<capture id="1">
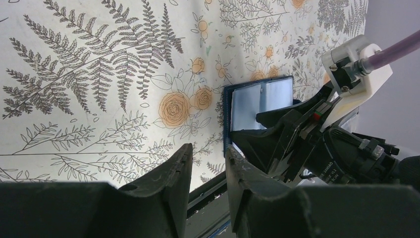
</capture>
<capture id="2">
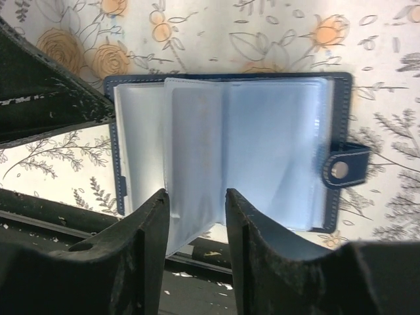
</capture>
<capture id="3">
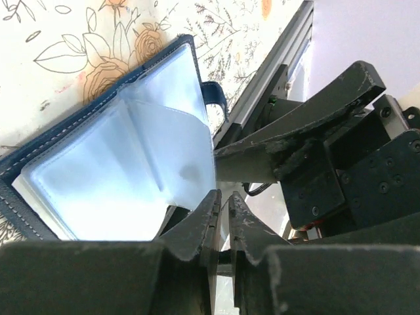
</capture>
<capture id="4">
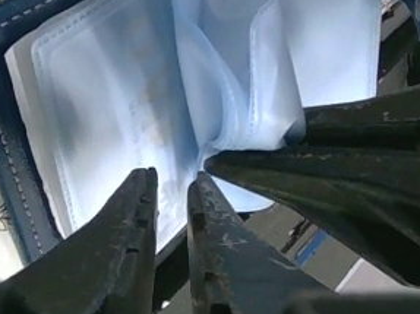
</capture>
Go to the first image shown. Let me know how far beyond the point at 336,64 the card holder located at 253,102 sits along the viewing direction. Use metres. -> 0.137 m more distance.
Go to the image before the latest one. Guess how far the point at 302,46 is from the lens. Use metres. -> Looks like 0.536 m.
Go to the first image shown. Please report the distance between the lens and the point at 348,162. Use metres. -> 0.194 m or so.
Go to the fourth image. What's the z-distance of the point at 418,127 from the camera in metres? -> It's roughly 0.156 m from the lens.
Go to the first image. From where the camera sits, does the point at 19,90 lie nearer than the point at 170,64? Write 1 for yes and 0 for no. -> 1
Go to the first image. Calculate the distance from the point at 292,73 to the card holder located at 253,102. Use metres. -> It comes to 0.133 m.
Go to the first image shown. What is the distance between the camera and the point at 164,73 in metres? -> Roughly 0.218 m from the viewpoint.
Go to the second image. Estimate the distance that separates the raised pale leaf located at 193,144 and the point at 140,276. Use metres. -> Just about 0.086 m.
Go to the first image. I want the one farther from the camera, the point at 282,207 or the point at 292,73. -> I think the point at 292,73.
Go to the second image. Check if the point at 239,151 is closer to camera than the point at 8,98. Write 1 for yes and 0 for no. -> 0
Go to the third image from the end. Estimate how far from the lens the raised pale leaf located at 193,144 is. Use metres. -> I'd say 0.154 m.
